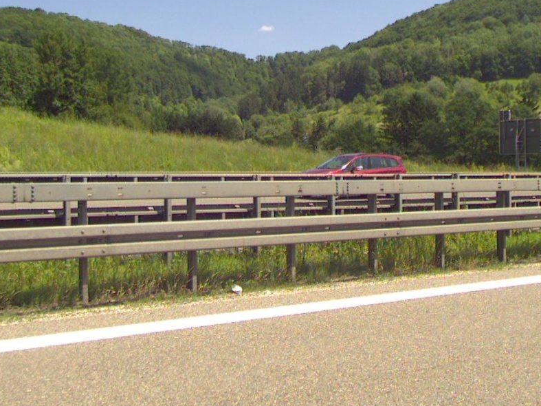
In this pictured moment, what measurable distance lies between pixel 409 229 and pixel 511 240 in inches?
119

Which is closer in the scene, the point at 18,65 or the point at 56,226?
the point at 56,226

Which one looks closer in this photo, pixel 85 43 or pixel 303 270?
pixel 303 270

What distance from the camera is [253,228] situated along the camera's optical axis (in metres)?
7.75

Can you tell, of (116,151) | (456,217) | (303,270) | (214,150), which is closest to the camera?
(303,270)

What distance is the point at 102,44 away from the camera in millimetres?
74915

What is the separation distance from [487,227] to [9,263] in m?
7.73

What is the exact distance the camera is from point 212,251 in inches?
351

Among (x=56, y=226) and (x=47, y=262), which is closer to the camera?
(x=56, y=226)

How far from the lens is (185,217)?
742cm

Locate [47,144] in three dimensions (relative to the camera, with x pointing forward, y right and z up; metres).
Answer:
(28.73, -9.74, 2.45)

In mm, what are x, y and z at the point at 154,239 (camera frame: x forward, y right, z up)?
(7087, -1233, -366)

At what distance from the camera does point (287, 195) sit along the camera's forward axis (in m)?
8.45

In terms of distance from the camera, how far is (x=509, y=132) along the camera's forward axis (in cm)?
4282

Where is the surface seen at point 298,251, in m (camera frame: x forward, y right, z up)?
(9.18, 0.36, -0.61)

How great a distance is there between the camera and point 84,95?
61.7 metres

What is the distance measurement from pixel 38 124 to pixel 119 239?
26295mm

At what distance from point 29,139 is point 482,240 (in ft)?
76.4

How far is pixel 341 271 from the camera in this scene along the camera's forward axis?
9042 mm

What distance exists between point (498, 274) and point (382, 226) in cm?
147

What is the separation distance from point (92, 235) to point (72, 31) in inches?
2392

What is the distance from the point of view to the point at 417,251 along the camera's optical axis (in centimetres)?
983

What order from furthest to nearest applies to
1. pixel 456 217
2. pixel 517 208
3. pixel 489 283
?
pixel 517 208 > pixel 456 217 > pixel 489 283
